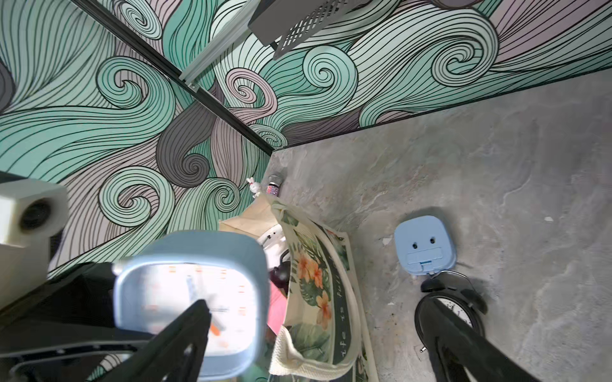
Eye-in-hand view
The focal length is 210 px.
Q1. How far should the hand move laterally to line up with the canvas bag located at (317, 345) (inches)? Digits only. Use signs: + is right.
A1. 0.2

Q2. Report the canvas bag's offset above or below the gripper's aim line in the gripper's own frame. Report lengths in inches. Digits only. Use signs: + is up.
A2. -6.9

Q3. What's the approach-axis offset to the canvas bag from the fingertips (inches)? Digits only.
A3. 3.3

